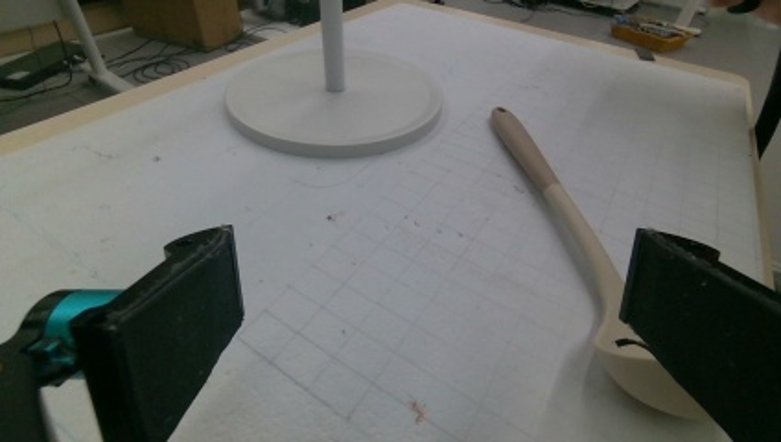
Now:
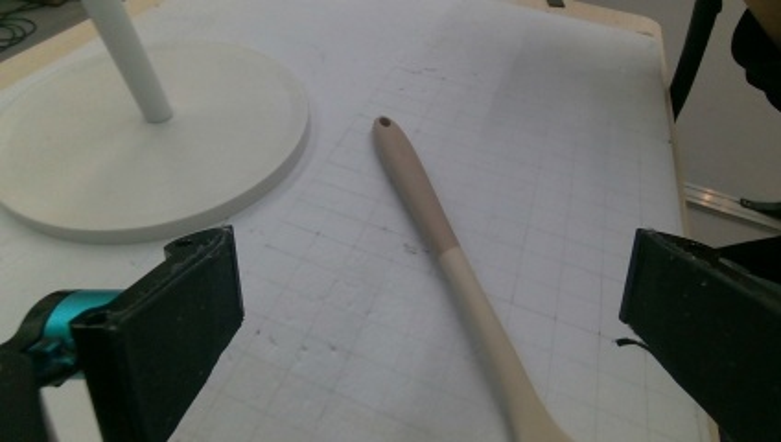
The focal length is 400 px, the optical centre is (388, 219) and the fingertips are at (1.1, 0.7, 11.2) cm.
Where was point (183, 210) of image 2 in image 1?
[353, 140]
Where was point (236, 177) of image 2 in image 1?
[391, 128]
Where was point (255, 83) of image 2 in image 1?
[402, 78]
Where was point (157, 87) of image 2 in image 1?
[341, 66]
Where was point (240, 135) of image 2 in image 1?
[392, 105]
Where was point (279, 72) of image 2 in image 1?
[420, 73]
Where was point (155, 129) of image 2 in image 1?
[332, 96]
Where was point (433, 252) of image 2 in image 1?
[537, 192]
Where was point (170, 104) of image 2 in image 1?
[345, 82]
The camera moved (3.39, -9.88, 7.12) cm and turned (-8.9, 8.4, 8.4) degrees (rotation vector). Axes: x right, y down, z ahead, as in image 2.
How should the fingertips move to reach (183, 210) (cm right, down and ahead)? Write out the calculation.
Same point in image 1: (353, 140)
Lens distortion: small
With the camera's turn undone = (353, 140) rotated by (8.9, -8.4, -8.4) degrees = (273, 81)
Disparity in y = 81 - 210 = -129 px
Pixels from centre = 81 - 219 = -138 px
Depth = (focal length * move down - pixels from centre * move ahead) / disparity = (400 * (-9.88) - (-138) * 7.12) / (-129) = (-3952 - (-982.56)) / (-129) = -2969.44 / (-129) = 23.0 cm
Right of the camera = (x - centre x) * depth / focal length = (183 - 388) * 23.0 / 400 = -11.8 cm
Down from the camera = (y - centre y) * depth / focal length = (210 - 219) * 23.0 / 400 = -0.5 cm
From the fingertips = (right, down, depth) - fingertips = (-11.8, -0.5, 23.0) - (1.1, 0.7, 11.2) = (-12.9, -1.2, 11.8) cm
Would closing now pinch that exact spot? no
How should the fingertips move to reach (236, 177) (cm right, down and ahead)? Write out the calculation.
Same point in image 1: (391, 128)
Lens distortion: small
With the camera's turn undone = (391, 128) rotated by (8.9, -8.4, -8.4) degrees = (312, 63)
Disparity in y = 63 - 177 = -114 px
Pixels from centre = 63 - 219 = -156 px
Depth = (focal length * move down - pixels from centre * move ahead) / disparity = (400 * (-9.88) - (-156) * 7.12) / (-114) = (-3952 - (-1110.72)) / (-114) = -2841.28 / (-114) = 24.9 cm
Right of the camera = (x - centre x) * depth / focal length = (236 - 388) * 24.9 / 400 = -9.5 cm
Down from the camera = (y - centre y) * depth / focal length = (177 - 219) * 24.9 / 400 = -2.6 cm
From the fingertips = (right, down, depth) - fingertips = (-9.5, -2.6, 24.9) - (1.1, 0.7, 11.2) = (-10.6, -3.3, 13.7) cm
Would closing now pinch that exact spot? no
